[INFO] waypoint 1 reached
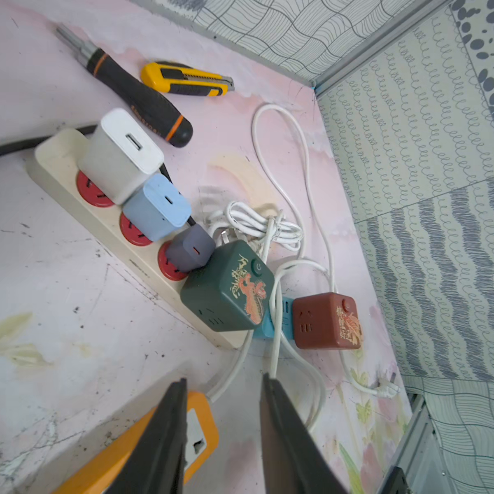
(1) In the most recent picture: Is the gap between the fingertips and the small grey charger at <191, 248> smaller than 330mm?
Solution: yes
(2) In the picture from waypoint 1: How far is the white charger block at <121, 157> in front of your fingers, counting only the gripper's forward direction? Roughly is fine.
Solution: That'd be 136mm.
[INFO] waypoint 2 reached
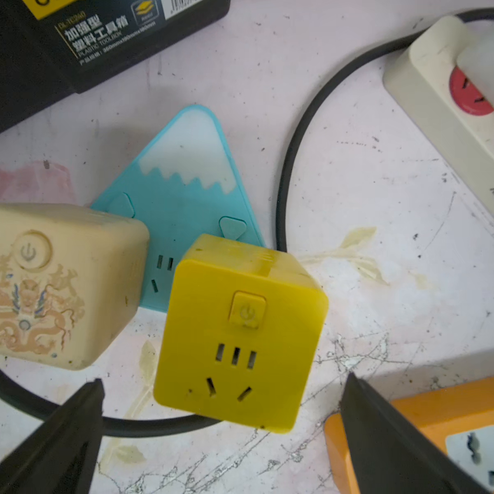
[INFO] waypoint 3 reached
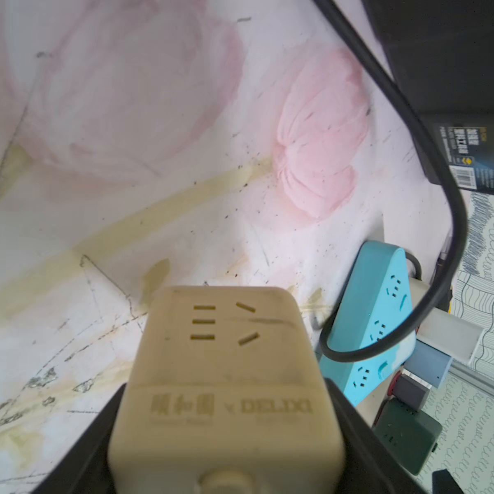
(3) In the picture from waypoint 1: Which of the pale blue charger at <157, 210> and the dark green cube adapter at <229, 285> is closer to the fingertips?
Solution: Closest is the dark green cube adapter.
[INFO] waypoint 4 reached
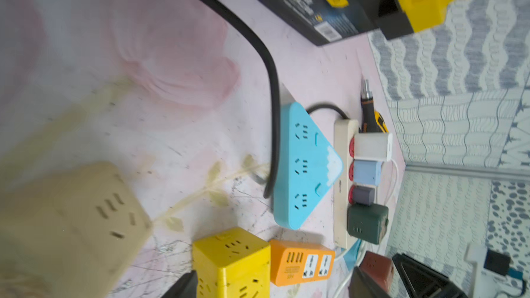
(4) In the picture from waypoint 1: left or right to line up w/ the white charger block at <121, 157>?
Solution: Left.
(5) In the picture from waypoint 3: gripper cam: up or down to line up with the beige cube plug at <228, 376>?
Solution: Up in the wrist-cam view.
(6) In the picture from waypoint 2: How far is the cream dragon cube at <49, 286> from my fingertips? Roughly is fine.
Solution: 76mm from the fingertips.
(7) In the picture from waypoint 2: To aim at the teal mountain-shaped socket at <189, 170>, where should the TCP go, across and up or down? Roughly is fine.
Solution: 20mm to the left and 50mm up, roughly.
